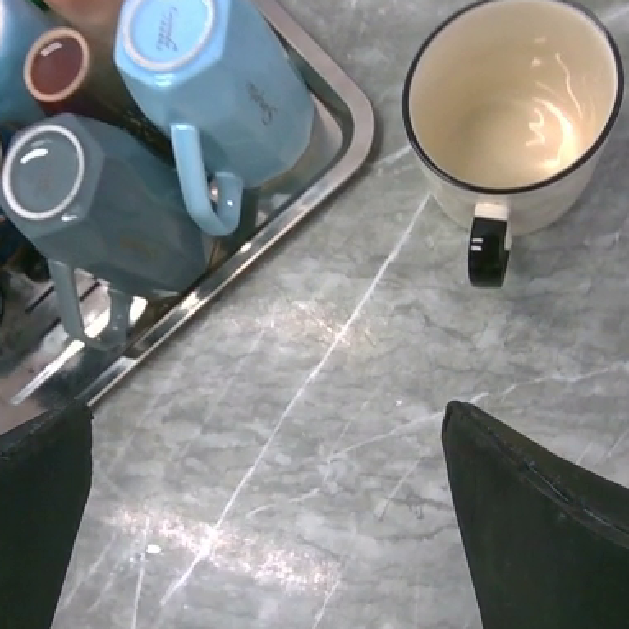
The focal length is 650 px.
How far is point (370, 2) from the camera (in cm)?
38.8
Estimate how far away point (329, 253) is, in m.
0.377
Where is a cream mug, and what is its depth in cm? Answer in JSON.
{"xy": [513, 94], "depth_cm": 34.1}
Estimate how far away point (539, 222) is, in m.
0.325
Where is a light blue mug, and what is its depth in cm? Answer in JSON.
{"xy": [206, 69], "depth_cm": 29.3}
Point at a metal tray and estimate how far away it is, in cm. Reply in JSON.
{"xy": [38, 368], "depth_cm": 43.0}
